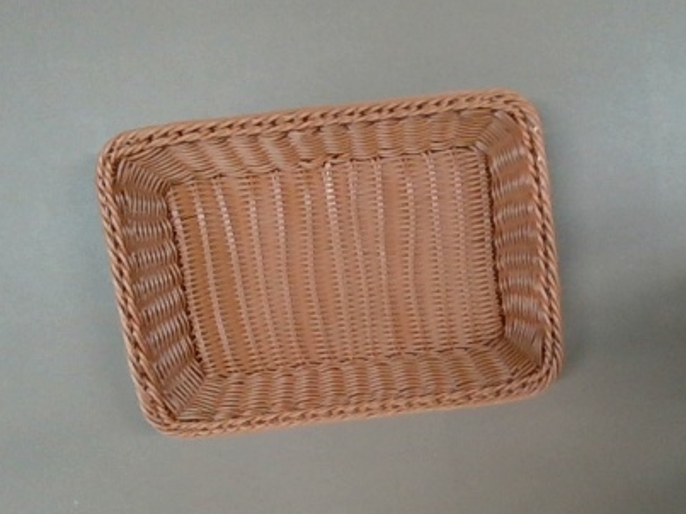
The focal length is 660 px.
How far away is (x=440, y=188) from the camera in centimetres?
57.5

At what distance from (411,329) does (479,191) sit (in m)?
0.135

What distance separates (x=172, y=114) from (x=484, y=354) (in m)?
0.339

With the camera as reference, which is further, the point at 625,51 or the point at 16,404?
the point at 16,404

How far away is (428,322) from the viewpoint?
1.910 ft

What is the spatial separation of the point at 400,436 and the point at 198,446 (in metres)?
0.185

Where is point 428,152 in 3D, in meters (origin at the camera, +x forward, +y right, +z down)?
(0.574, 0.074, -0.089)

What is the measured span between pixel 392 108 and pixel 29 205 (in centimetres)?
32.6

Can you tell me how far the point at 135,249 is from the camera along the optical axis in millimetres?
552

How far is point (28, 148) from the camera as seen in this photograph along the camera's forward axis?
1.963 ft

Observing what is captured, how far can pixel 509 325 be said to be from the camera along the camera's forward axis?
1.867 ft

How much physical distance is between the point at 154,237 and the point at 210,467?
0.700 feet

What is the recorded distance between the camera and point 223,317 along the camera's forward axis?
59.4 centimetres

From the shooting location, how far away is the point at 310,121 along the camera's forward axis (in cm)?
52.5

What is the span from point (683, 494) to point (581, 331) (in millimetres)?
190

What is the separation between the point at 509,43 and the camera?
572 millimetres

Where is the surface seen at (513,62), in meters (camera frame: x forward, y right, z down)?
(0.573, 0.147, -0.167)

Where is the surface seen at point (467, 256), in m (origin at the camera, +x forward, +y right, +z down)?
(0.576, 0.110, 0.000)

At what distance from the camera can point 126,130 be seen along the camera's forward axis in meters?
0.536
